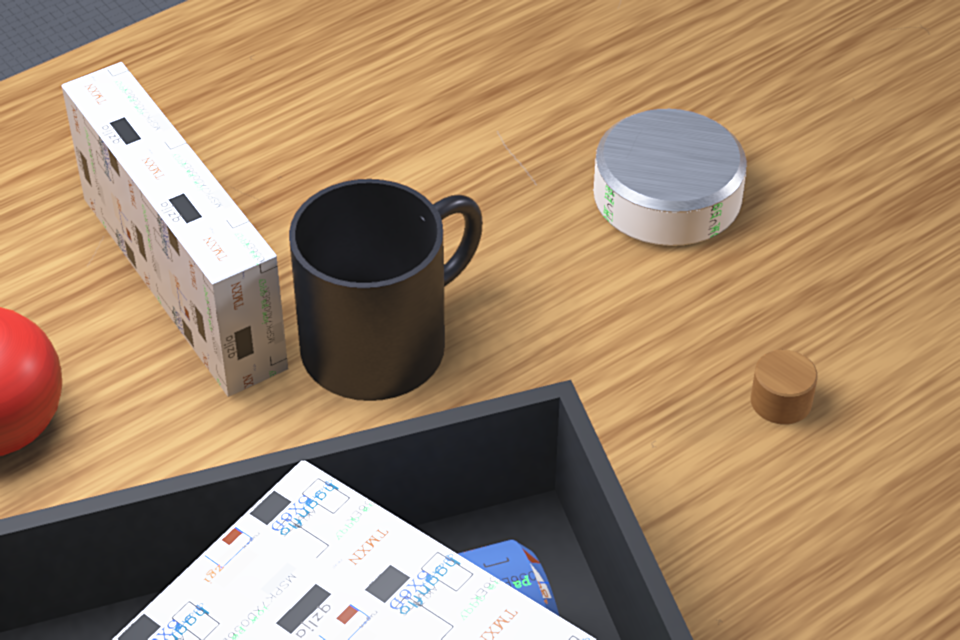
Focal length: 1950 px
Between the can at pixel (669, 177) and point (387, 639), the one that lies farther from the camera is the can at pixel (669, 177).
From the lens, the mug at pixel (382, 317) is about 97.5cm away.
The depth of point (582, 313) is 106.4cm.
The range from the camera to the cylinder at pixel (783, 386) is 99.7cm.
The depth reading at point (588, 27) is 123.1cm.
